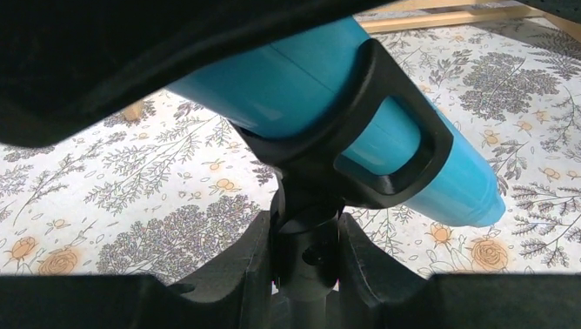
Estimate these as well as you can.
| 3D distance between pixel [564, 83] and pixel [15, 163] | 60.7 cm |
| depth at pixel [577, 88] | 41.6 cm |
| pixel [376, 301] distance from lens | 6.0 cm |
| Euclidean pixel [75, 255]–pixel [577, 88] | 54.5 cm |
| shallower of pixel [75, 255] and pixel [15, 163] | Pixel [75, 255] |
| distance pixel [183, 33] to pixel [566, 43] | 61.1 cm |
